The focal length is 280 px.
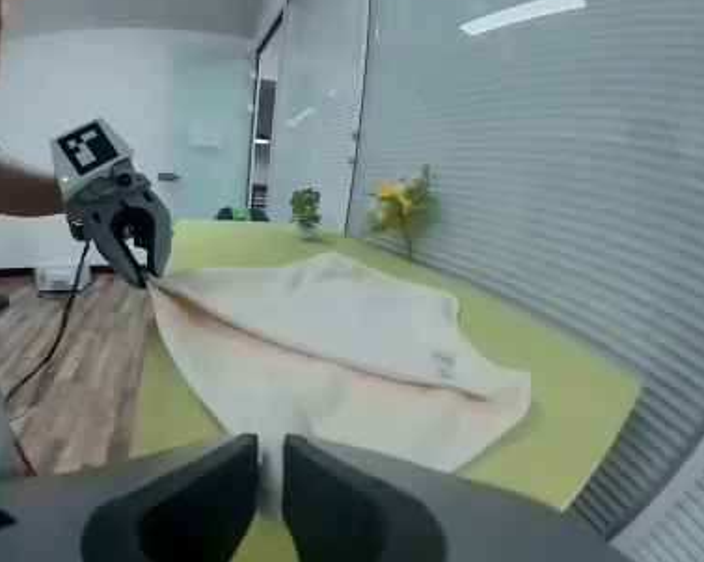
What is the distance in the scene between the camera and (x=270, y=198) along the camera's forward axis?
6.062 feet

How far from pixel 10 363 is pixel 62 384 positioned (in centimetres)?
45.0

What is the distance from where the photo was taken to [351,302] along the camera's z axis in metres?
0.34

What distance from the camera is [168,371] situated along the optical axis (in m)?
0.18

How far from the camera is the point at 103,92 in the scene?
1.61 m

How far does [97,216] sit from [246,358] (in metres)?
0.23

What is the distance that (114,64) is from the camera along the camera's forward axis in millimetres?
1586

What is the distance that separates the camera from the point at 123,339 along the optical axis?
51.78 inches

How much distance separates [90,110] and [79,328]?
2.00 m

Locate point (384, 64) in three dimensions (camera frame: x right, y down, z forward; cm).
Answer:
(14.2, -69.8, 82.2)

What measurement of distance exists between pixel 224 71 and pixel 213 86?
18.8 cm

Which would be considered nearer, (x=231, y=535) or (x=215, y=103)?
(x=231, y=535)

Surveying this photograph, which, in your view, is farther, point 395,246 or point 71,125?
point 71,125

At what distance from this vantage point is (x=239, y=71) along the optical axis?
2.21 meters

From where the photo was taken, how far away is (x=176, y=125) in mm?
2065

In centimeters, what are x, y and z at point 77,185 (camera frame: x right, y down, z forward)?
(-26.7, -10.6, 19.0)

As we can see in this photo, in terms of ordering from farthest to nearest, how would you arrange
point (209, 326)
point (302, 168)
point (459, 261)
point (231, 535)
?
point (302, 168) → point (459, 261) → point (209, 326) → point (231, 535)

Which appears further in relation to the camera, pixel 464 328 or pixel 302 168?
pixel 302 168

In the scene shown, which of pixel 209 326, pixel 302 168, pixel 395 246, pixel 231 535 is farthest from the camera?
pixel 302 168

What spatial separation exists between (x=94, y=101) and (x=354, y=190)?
2.64 metres

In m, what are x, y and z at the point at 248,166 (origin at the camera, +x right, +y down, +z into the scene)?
(-0.960, -1.147, 2.533)

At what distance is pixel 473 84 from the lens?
1.930ft

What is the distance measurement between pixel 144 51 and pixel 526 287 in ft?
10.48
